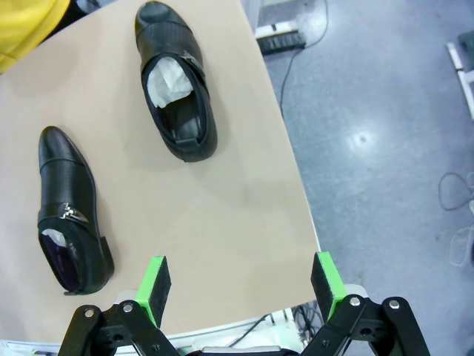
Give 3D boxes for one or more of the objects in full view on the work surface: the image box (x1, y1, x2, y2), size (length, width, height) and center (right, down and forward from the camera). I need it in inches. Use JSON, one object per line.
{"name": "black leather shoe", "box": [38, 127, 114, 294], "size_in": [10.2, 3.0, 3.8], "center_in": [-9.9, 1.6, 13.7]}

